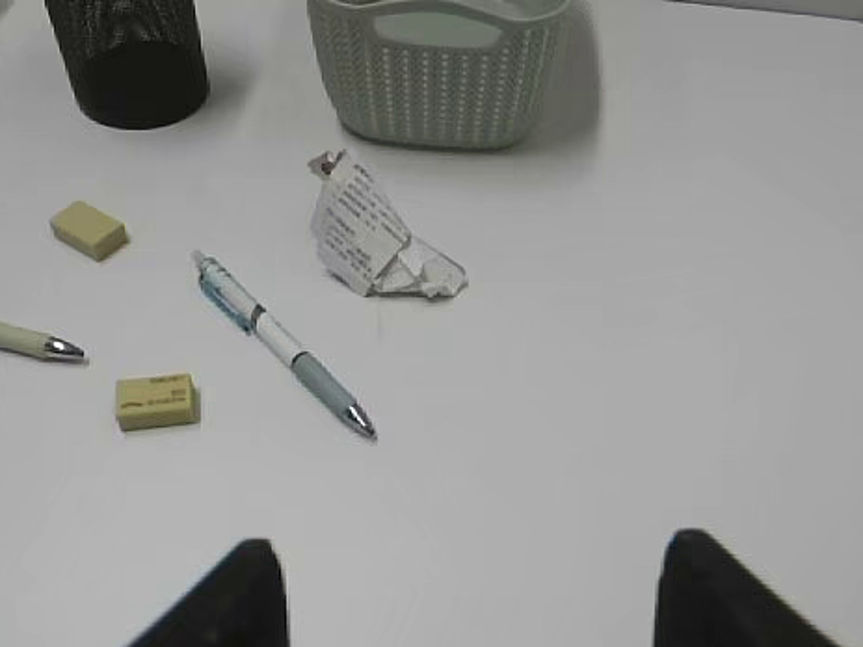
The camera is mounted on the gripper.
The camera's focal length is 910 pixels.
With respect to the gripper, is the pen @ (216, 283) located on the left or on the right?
Left.
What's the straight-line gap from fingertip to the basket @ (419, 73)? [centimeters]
42.1 cm.
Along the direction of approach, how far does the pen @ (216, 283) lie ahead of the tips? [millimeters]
340 mm.
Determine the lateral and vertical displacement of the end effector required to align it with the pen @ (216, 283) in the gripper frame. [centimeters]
Left: 12.2 cm, down: 5.5 cm.
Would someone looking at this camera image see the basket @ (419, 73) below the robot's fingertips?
No.
